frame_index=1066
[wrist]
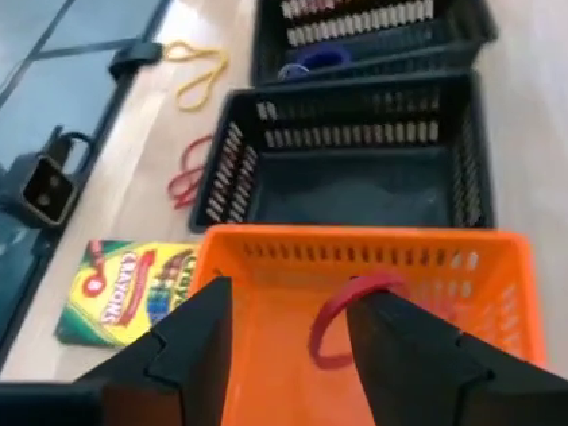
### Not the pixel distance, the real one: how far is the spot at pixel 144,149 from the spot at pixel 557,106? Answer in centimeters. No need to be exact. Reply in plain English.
Estimated: 31 centimetres.

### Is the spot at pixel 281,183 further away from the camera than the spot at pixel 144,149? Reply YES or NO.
NO

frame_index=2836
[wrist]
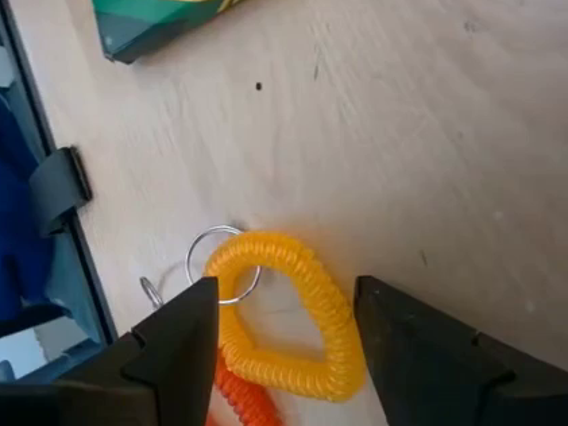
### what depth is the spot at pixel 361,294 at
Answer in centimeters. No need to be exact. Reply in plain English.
It's about 10 centimetres away.

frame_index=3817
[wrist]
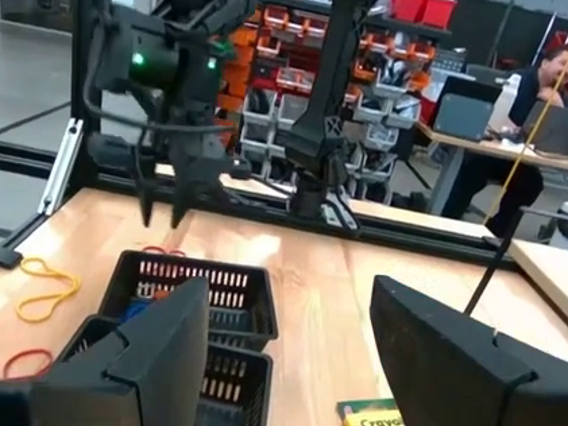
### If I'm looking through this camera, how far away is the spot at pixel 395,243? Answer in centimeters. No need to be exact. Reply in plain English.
The camera is 72 centimetres from the spot at pixel 395,243.

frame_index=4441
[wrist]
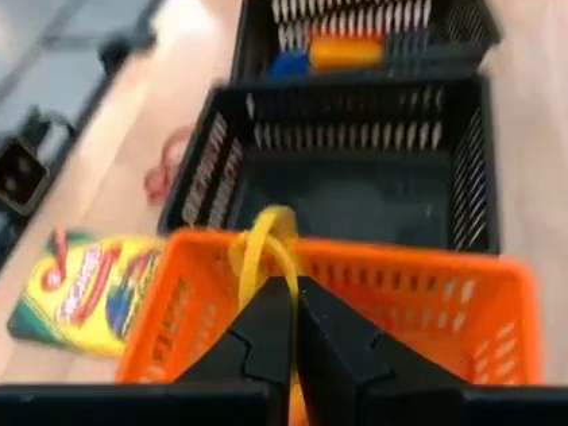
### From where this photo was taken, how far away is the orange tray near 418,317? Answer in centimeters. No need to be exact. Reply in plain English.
Maybe 20 centimetres.

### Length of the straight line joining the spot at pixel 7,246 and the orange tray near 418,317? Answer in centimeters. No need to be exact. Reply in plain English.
Close to 28 centimetres.

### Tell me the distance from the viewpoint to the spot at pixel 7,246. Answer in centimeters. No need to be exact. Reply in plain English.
30 centimetres.

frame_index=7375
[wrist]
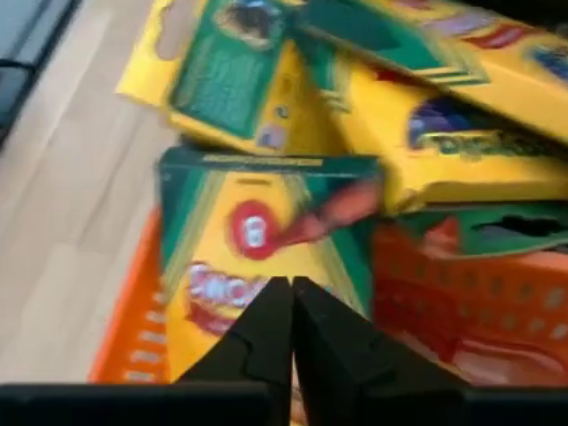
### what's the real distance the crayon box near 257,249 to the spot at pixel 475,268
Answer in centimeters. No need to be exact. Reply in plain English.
6 centimetres

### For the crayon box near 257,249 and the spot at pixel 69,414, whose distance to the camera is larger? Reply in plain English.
Looks like the crayon box near 257,249.

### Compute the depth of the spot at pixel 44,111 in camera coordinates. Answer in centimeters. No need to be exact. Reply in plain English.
The camera is 29 centimetres from the spot at pixel 44,111.

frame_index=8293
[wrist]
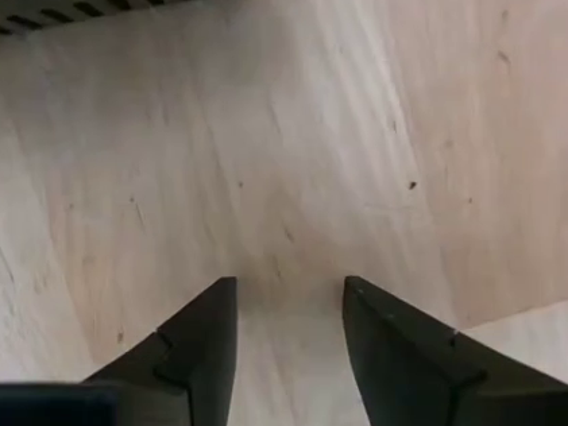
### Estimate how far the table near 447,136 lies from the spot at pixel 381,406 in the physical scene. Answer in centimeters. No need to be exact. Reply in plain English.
The distance is about 7 centimetres.

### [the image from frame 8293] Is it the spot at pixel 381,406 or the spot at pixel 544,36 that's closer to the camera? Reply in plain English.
The closer one is the spot at pixel 381,406.

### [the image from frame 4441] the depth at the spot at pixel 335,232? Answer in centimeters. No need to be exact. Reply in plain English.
Around 26 centimetres.

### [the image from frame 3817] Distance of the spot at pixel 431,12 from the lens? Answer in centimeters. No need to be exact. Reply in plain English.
Roughly 211 centimetres.

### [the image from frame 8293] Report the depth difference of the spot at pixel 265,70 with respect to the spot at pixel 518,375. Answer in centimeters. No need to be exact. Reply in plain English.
The gap is 4 centimetres.

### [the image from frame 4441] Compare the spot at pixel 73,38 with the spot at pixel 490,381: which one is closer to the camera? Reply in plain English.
The spot at pixel 490,381 is nearer the lens.

